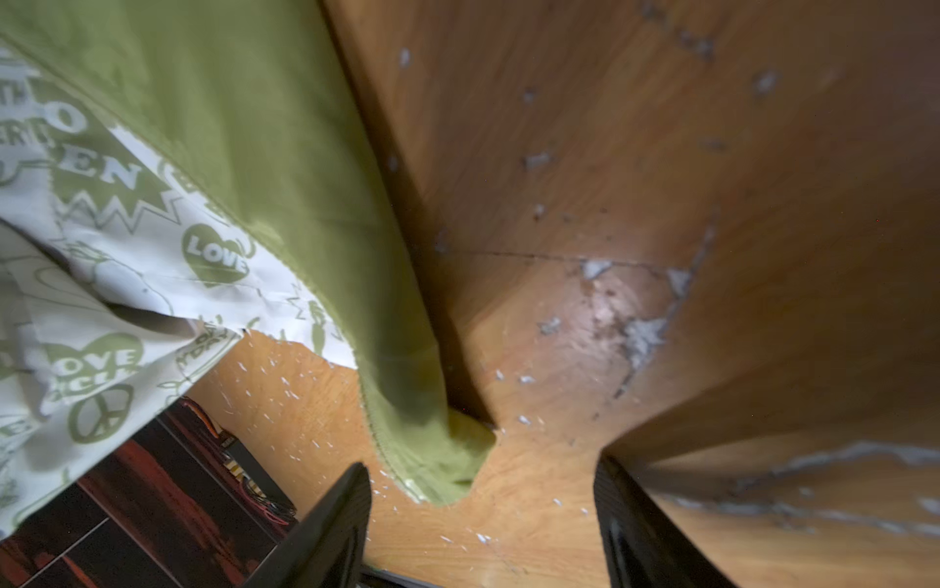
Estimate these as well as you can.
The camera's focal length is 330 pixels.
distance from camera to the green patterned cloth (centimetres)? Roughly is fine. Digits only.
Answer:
10
